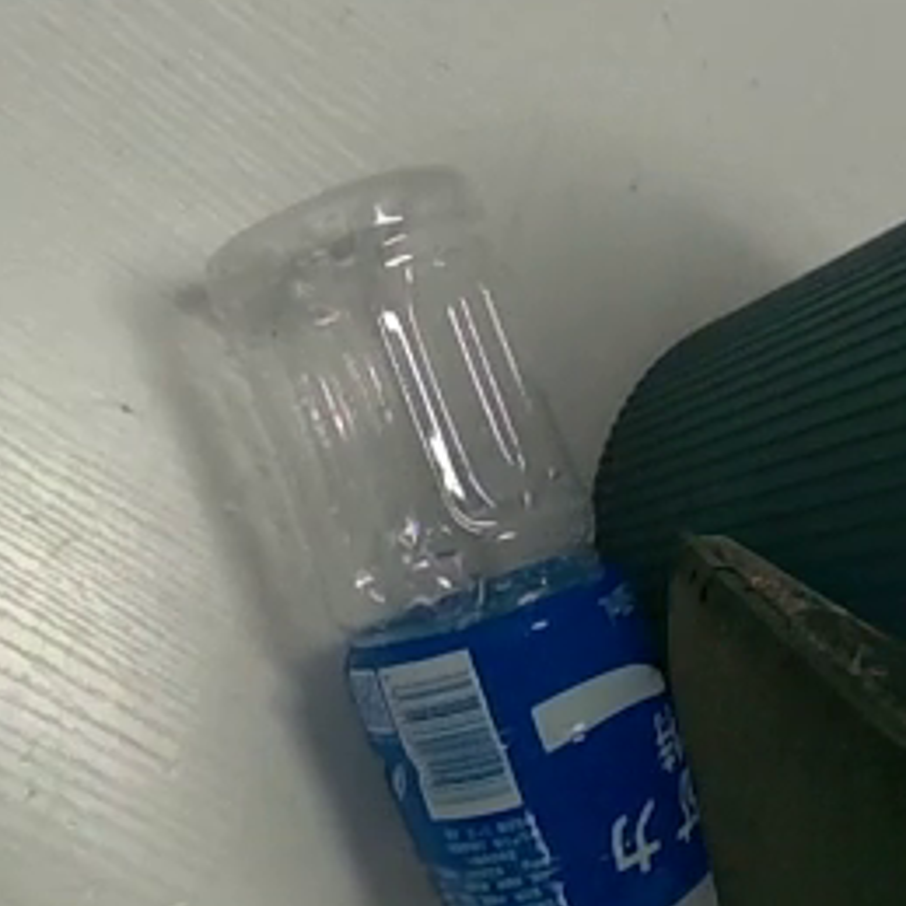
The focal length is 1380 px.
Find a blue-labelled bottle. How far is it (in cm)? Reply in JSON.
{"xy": [508, 690], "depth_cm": 27.2}
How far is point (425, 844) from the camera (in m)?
0.291
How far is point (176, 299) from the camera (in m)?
0.323
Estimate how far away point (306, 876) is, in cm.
30.7
